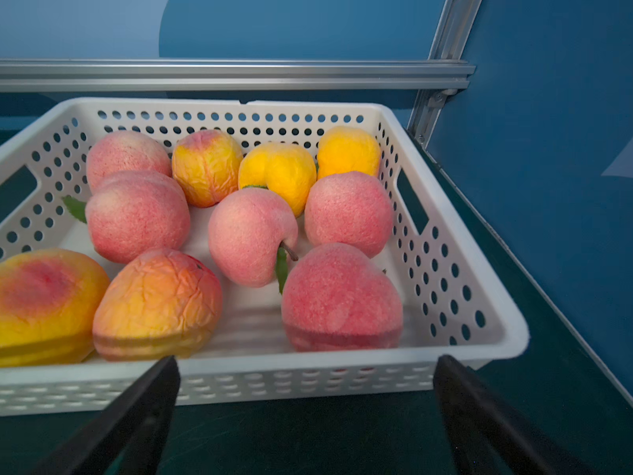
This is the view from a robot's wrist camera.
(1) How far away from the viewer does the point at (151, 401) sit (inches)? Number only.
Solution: 3.3
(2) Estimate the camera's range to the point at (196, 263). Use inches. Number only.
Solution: 7.1
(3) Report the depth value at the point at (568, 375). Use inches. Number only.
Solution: 8.2
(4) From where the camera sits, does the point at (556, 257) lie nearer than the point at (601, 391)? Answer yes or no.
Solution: no
